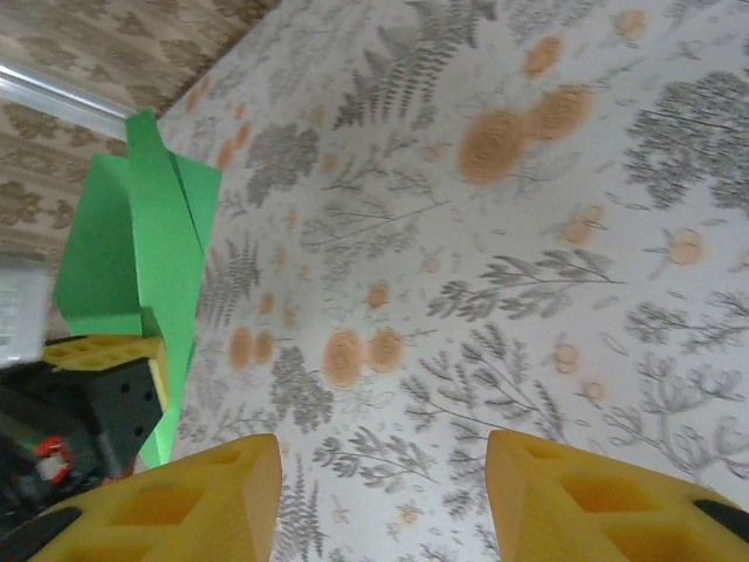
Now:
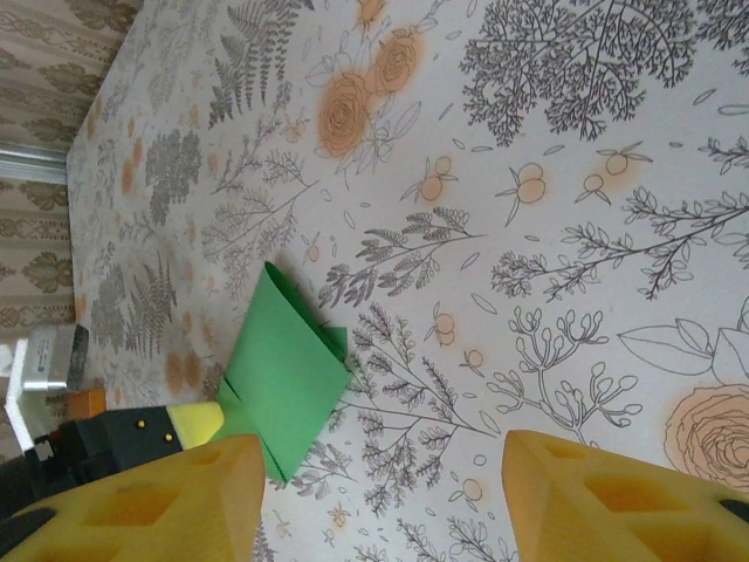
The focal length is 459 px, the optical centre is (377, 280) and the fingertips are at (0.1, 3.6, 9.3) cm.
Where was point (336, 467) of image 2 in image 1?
[416, 466]
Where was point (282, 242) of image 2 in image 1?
[397, 249]
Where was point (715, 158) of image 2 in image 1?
out of view
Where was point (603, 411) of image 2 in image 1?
[726, 461]
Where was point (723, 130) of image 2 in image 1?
out of view
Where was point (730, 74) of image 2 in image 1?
out of view
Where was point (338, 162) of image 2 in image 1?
[477, 188]
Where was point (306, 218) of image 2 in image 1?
[429, 232]
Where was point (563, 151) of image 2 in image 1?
[725, 225]
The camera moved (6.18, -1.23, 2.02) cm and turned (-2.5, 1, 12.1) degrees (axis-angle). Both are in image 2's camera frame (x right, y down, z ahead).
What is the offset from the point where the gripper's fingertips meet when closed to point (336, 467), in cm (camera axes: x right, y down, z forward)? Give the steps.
In image 1: (416, 466)
Lens distortion: small
Corrected for the turn = (416, 466) rotated by (2.5, -1, -12.1) degrees = (443, 432)
Disparity in x = 443 - 336 = 107 px
Pixels from centre = 443 - 377 = 66 px
Depth = (focal length · move right - pixels from centre · move ahead) / disparity = (459 · 6.18 - 66 · 2.02) / 107 = (2836.62 - 133.32) / 107 = 2703.3 / 107 = 25.3 cm
Right of the camera = (x - centre x) · depth / focal length = (336 - 377) · 25.3 / 459 = -2.3 cm
Down from the camera = (y - centre y) · depth / focal length = (467 - 280) · 25.3 / 459 = 10.3 cm
From the fingertips = (right, down, depth) - fingertips = (-2.3, 10.3, 25.3) - (0.1, 3.6, 9.3) = (-2.4, 6.7, 16.0) cm
If I closed now, would that point be between the fingertips? no
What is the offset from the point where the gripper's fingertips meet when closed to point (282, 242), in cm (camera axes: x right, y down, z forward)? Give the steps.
In image 1: (397, 249)
Lens distortion: small
Corrected for the turn = (397, 249) rotated by (2.5, -1, -12.1) degrees = (380, 226)
Disparity in x = 380 - 282 = 98 px
Pixels from centre = 380 - 377 = 3 px
Depth = (focal length · move right - pixels from centre · move ahead) / disparity = (459 · 6.18 - 3 · 2.02) / 98 = (2836.62 - 6.06) / 98 = 2830.56 / 98 = 28.9 cm
Right of the camera = (x - centre x) · depth / focal length = (282 - 377) · 28.9 / 459 = -6.0 cm
Down from the camera = (y - centre y) · depth / focal length = (242 - 280) · 28.9 / 459 = -2.4 cm
From the fingertips = (right, down, depth) - fingertips = (-6.0, -2.4, 28.9) - (0.1, 3.6, 9.3) = (-6.1, -6.0, 19.6) cm
If I closed now, would that point be between the fingertips? no
